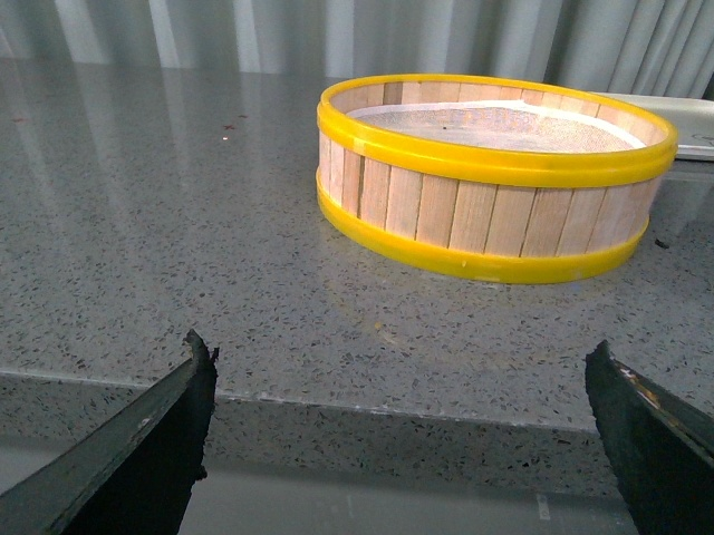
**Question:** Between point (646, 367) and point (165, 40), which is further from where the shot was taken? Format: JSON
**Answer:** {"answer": "point (165, 40)"}

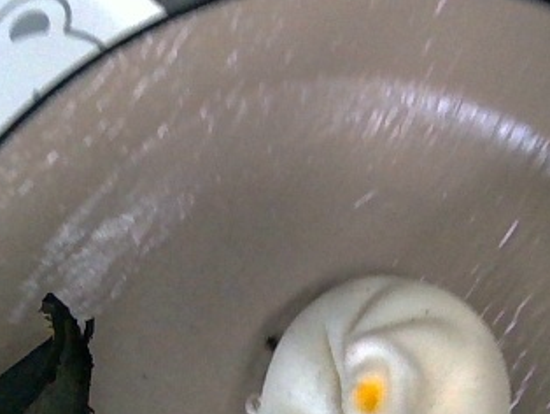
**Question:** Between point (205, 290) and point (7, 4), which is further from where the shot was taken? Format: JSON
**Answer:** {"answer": "point (7, 4)"}

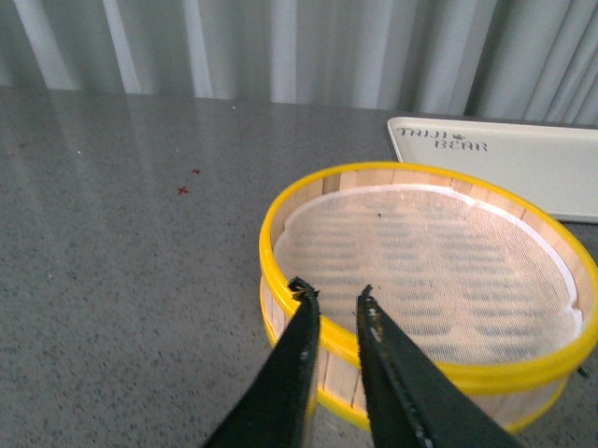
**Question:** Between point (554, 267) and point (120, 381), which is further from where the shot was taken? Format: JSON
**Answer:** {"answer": "point (554, 267)"}

